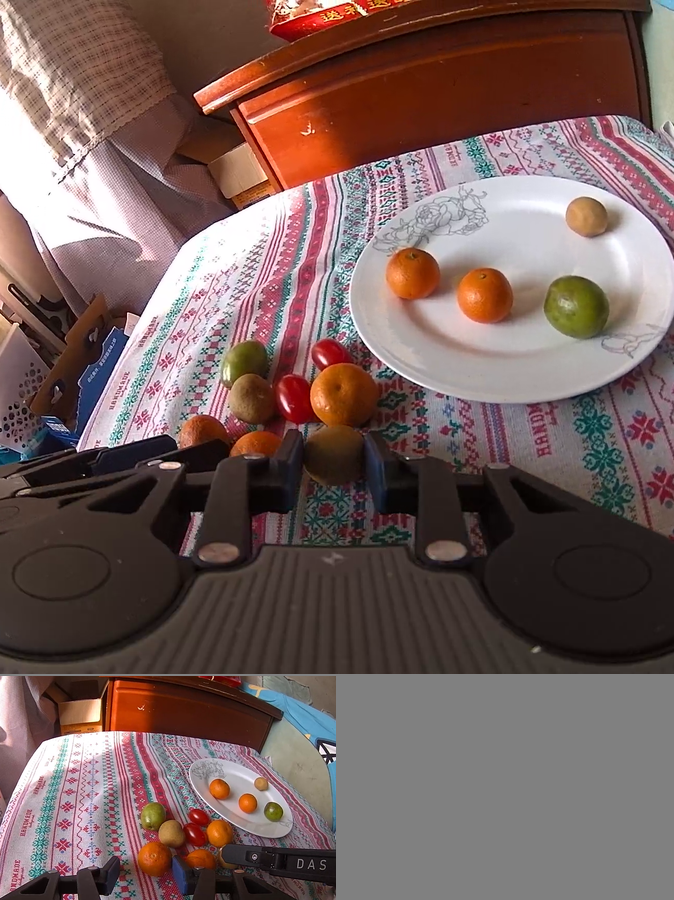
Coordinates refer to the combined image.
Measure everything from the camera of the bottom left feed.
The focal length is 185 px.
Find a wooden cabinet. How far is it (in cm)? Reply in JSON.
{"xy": [184, 706], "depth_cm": 35.7}
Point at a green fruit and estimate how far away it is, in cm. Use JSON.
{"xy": [153, 815], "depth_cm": 19.5}
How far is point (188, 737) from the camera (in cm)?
39.7
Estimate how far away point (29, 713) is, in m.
0.34
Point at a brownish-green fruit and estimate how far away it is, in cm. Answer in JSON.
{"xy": [171, 833], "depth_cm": 18.2}
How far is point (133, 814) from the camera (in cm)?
22.4
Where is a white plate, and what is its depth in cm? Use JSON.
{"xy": [199, 766], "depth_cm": 30.8}
